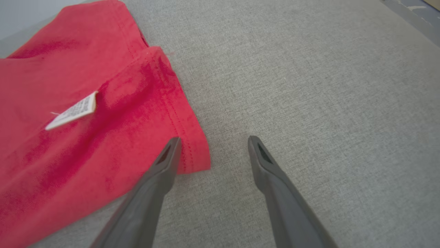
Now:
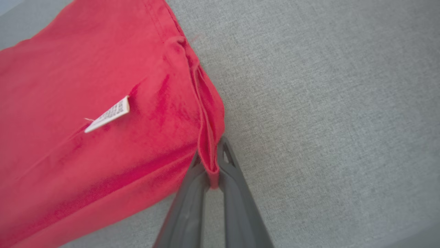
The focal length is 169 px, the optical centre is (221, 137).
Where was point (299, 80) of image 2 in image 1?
[300, 137]
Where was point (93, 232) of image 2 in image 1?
out of view
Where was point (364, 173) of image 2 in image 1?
[376, 239]
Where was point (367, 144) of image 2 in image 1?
[376, 206]
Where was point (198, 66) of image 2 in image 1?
[194, 120]
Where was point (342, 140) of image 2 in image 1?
[350, 203]
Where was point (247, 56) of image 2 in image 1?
[245, 110]
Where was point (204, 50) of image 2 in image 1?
[200, 102]
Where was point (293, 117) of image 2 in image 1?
[297, 178]
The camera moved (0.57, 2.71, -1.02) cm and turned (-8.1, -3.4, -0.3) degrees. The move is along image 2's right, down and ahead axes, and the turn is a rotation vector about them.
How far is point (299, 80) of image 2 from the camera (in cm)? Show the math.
Match in image 1: (300, 137)
Lens distortion: small
With the camera's turn undone = (300, 137) rotated by (8.1, 3.4, 0.3) degrees = (314, 113)
Parallax in y = 113 - 80 = 33 px
Pixels from centre = 113 - 137 = -24 px
Depth = (focal length × move down - pixels from centre × move ahead) / parallax = (169 × 2.71 - (-24) × (-1.02)) / 33 = (457.99 - 24.48) / 33 = 433.51 / 33 = 13.1 cm
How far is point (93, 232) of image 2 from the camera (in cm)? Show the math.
Match in image 1: out of view, so can't triangulate
Estimated depth ≈ 13.5 cm
